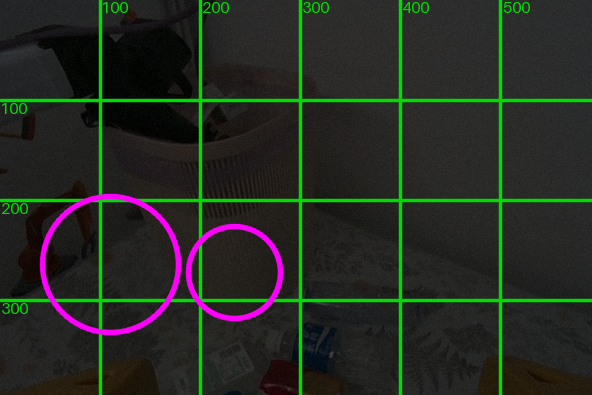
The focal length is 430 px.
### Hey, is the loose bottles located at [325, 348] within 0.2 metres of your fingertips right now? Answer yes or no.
no

